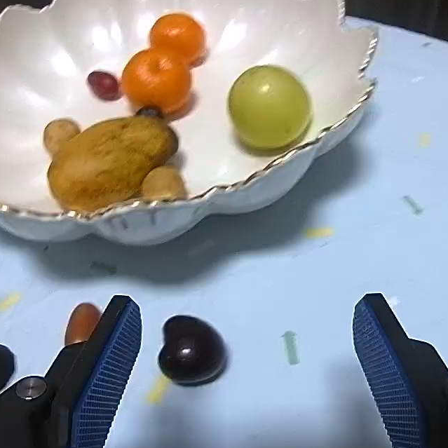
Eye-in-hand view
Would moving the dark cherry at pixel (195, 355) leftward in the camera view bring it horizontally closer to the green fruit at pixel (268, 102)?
No
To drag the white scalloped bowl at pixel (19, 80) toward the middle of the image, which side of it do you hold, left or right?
Right
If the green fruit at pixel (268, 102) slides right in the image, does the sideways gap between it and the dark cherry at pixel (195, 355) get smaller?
No
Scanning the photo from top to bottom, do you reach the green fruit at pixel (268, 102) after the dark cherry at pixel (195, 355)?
No
